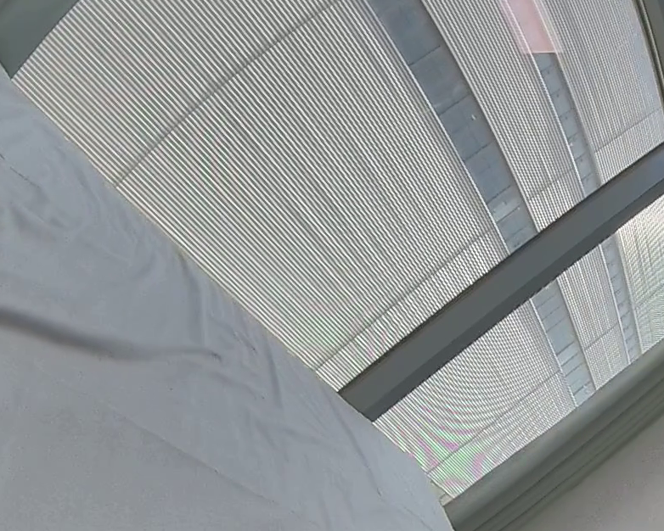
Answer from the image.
How far would I have to move to get from point (340, 26) to point (142, 116) in a straight line (meters)?
Answer:
0.53
Tell me how far into the scene point (541, 187) sits, measured from the camera. (Unit: meters)
Answer:
1.45
How far does the camera sit from point (356, 237) (meters)?
Answer:
1.34
What is the distance between point (356, 237) and point (485, 410), measured point to point (meters)?
Answer:
0.87
Find how much deeper point (562, 294) is than point (340, 26) in this image. (Unit: meters)
Answer:
0.39
Depth estimate for point (50, 523), please. (Unit: meters)
Answer:
0.26
In three-dimensional space, how far apart are point (50, 523) and point (541, 187) (meters)?
Answer:
1.57
